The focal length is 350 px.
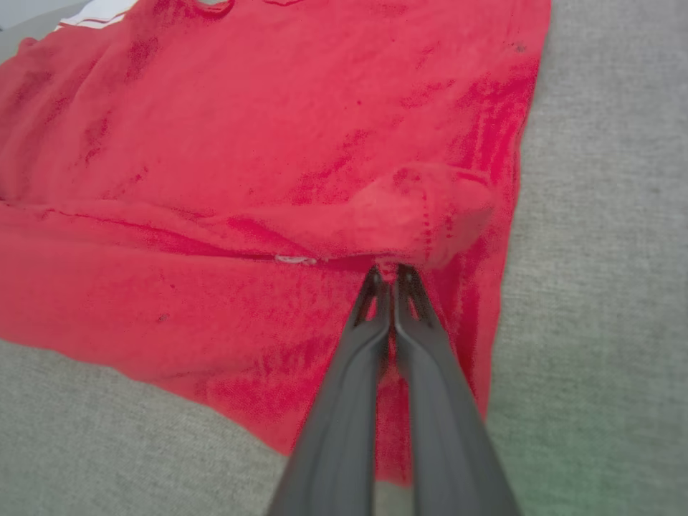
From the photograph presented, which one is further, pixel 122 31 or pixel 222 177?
pixel 122 31

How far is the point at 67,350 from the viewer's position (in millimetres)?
163

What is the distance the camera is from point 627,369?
0.09m

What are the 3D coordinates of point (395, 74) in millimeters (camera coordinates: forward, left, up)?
(161, -24, 86)

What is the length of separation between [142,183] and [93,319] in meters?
0.07

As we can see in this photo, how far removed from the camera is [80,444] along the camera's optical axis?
0.15 metres

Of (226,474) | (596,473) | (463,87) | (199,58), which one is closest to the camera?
(596,473)

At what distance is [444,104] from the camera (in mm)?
142

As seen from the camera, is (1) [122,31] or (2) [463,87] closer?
(2) [463,87]

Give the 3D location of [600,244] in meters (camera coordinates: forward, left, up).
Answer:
(0.104, -0.083, 0.004)

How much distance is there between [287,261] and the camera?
13.6cm

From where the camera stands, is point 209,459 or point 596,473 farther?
point 209,459

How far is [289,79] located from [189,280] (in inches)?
4.40

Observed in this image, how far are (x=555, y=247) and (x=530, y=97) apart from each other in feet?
0.22

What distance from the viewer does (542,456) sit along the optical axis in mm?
91

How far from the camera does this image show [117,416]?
144 millimetres

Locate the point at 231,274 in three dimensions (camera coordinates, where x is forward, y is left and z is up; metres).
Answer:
(0.143, 0.044, -0.006)

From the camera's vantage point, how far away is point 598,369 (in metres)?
0.09

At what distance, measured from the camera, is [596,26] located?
0.460ft

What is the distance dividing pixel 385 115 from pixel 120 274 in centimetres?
13.4

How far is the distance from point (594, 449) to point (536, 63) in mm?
141

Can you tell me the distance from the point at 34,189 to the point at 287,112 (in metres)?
0.16

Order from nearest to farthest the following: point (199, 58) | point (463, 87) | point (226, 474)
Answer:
1. point (226, 474)
2. point (463, 87)
3. point (199, 58)
